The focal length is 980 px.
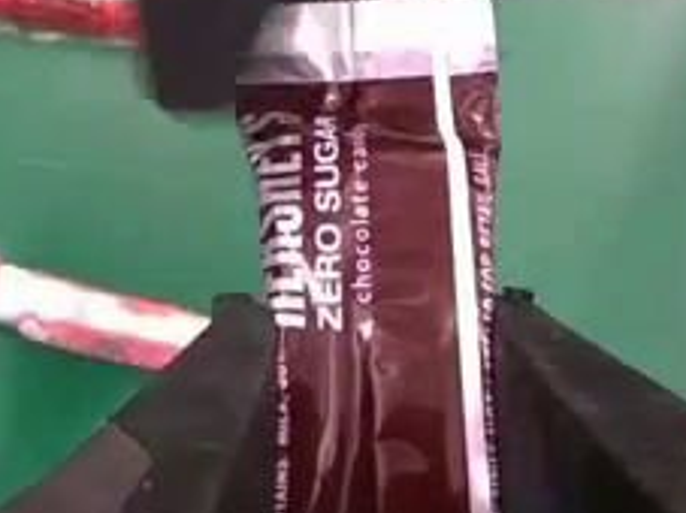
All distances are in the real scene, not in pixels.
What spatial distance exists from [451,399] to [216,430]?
33 millimetres

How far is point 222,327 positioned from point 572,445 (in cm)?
3.7

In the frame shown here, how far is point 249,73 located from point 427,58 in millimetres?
20

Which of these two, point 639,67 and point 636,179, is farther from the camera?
point 639,67

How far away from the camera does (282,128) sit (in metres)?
0.11

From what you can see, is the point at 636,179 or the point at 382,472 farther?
the point at 636,179

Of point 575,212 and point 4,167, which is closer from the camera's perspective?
point 4,167

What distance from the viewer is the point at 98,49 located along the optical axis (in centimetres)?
26.2

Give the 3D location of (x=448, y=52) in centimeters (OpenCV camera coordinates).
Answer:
(1.2, -2.3, 10.9)

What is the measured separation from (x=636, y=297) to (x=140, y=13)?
234mm

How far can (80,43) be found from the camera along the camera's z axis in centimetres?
26.0

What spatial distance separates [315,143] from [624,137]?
264mm

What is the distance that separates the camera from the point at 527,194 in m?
0.31

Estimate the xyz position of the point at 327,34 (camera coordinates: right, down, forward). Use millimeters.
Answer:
(-2, -25, 110)

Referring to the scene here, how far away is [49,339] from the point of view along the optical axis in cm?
20.9

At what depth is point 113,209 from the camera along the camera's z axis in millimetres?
238

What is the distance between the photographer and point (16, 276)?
0.21 m

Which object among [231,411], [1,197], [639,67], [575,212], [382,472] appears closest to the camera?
[231,411]

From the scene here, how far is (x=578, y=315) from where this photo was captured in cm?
29.1

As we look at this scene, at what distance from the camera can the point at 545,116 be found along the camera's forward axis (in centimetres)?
33.5

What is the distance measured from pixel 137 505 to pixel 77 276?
0.17 m

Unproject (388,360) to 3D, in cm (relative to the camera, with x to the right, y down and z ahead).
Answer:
(0.4, 1.0, 10.1)

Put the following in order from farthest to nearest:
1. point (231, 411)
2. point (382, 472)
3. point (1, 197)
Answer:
point (1, 197) > point (382, 472) > point (231, 411)
